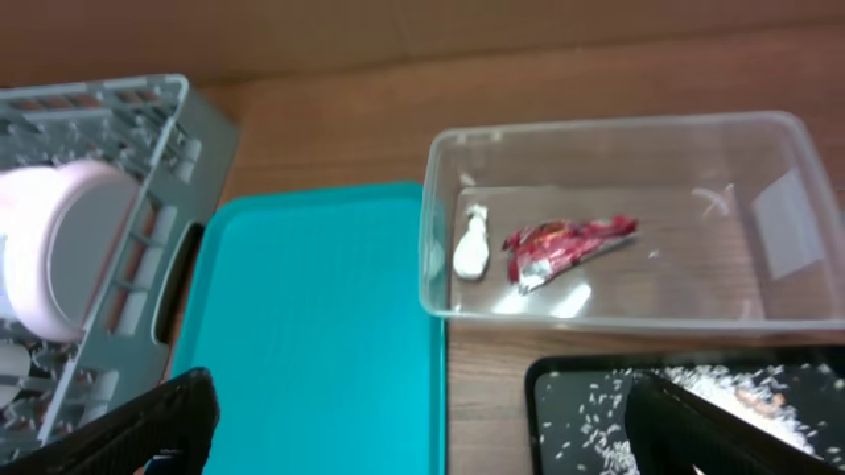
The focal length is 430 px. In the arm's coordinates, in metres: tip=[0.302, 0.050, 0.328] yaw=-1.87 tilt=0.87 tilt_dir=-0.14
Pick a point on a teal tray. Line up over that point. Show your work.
Teal tray: at (314, 338)
Spot straight below the gripper: (487, 421)
Offset right in the picture ≈ -0.180 m
Offset up in the picture ≈ 0.082 m
Picture right, in the arm's axes = (cos(yaw), sin(yaw)) = (cos(-1.87), sin(-1.87)) = (-0.295, -0.956)
Picture up, in the arm's axes = (-sin(yaw), cos(yaw)) = (0.956, -0.295)
Move = offset right × picture right + offset up × picture up = -0.180 × (-0.295, -0.956) + 0.082 × (0.956, -0.295) = (0.131, 0.148) m
New position = tip + move = (0.302, 0.050) + (0.131, 0.148) = (0.433, 0.198) m
Length of the move = √(0.131² + 0.148²) = 0.198 m
Lined up to begin with (within 0.02 m)? 0.198 ≥ 0.02, so no
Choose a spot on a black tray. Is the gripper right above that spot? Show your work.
Black tray: at (564, 378)
Spot straight below the gripper: (487, 421)
Offset right in the picture ≈ 0.073 m
Offset up in the picture ≈ 0.037 m
Picture right, in the arm's axes = (cos(yaw), sin(yaw)) = (cos(-1.87), sin(-1.87)) = (-0.295, -0.956)
Picture up, in the arm's axes = (-sin(yaw), cos(yaw)) = (0.956, -0.295)
Move = offset right × picture right + offset up × picture up = 0.073 × (-0.295, -0.956) + 0.037 × (0.956, -0.295) = (0.014, -0.081) m
New position = tip + move = (0.302, 0.050) + (0.014, -0.081) = (0.316, -0.031) m
Length of the move = √(0.014² + (-0.081)²) = 0.082 m
Lined up (within 0.02 m)? 0.082 ≥ 0.02, so no
